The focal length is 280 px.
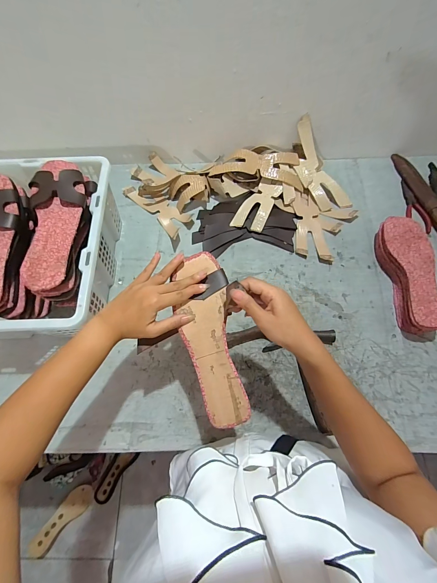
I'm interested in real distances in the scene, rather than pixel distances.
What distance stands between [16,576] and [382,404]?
547mm

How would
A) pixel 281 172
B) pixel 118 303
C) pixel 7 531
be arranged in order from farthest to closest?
pixel 281 172
pixel 118 303
pixel 7 531

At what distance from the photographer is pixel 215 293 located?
404 millimetres

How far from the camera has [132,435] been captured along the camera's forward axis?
0.50 metres

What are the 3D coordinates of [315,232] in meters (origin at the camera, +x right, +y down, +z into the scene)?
(0.229, -0.140, 0.658)

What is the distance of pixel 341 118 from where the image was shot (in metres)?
0.66

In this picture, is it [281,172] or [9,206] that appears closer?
[9,206]

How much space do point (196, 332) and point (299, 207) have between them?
0.45 meters

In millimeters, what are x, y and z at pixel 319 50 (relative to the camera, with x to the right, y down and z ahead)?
(194, -462, 536)

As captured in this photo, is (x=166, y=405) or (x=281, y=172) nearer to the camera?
(x=166, y=405)

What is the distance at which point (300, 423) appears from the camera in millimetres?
501

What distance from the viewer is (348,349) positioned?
55.5 cm

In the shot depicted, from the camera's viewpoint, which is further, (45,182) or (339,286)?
(339,286)

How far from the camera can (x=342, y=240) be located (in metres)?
0.66

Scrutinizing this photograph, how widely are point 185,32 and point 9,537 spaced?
73.2 centimetres

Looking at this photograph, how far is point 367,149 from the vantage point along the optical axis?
0.76 meters

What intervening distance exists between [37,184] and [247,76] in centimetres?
45.7

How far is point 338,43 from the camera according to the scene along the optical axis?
52.4 cm

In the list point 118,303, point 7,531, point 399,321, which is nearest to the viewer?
point 7,531

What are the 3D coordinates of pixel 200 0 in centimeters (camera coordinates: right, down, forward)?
(-3.0, -48.5, 46.4)

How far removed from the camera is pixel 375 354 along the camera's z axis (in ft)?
1.80

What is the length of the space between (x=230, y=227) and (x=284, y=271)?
16.2cm

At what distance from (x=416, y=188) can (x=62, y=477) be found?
152.3cm
